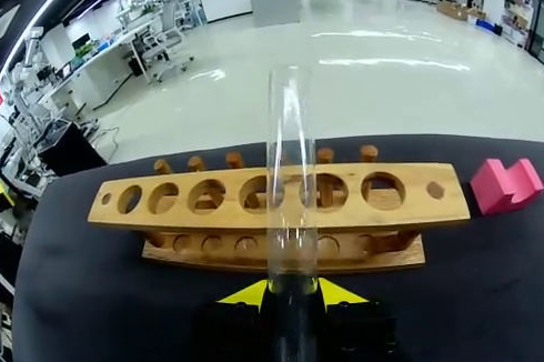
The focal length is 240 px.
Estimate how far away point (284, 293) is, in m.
0.094
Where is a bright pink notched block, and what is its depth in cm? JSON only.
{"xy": [495, 187], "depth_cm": 15.7}
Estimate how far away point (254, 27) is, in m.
2.937
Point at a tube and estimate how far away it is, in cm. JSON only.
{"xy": [290, 142], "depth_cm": 9.6}
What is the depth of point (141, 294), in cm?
16.4
